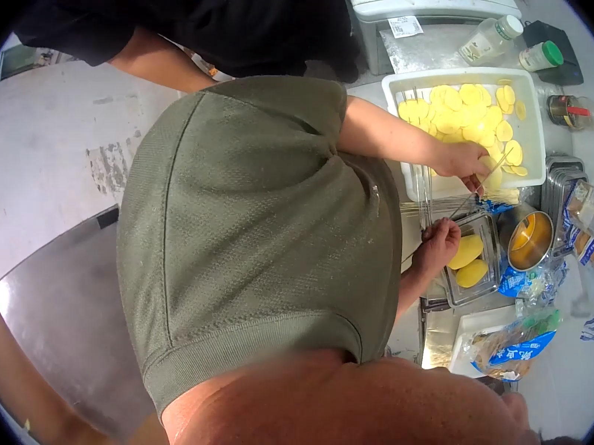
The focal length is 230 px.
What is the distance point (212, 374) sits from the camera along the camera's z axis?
0.091 metres

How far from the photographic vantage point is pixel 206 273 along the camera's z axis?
103 millimetres

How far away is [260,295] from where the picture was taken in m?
0.112

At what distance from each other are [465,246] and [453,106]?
0.363 metres

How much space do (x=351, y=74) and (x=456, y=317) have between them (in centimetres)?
131.6

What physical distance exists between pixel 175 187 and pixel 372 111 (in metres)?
0.296

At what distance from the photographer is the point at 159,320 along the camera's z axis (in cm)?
8.9

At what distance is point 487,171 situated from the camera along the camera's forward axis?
303 millimetres

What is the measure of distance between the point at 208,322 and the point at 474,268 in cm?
72.4

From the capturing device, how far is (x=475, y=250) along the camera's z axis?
1.566 feet

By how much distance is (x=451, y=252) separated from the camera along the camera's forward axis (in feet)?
1.192

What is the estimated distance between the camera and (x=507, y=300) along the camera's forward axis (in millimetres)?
522

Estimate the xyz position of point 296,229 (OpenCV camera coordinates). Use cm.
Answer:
(0.0, 0.4, 12.3)

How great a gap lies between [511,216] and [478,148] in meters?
0.325

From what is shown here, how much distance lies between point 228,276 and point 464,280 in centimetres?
71.7

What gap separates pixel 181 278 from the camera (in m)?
0.095

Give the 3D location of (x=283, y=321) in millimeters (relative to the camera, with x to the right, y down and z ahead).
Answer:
(-7, 52, 112)

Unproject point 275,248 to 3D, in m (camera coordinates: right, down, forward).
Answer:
(-0.011, 0.013, 0.115)
